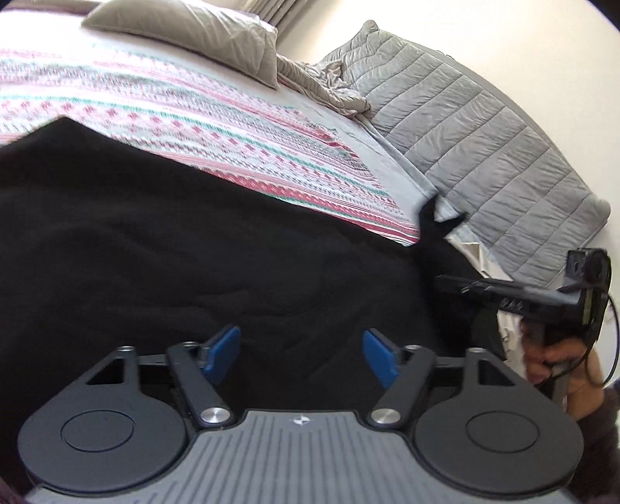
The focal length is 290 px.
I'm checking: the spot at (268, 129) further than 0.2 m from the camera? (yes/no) yes
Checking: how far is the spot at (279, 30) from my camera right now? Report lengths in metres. approximately 1.954 m
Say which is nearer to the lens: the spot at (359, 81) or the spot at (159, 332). the spot at (159, 332)
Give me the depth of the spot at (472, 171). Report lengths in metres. approximately 1.005 m
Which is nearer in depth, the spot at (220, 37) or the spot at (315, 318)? the spot at (315, 318)
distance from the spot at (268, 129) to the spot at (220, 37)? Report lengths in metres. approximately 0.472 m
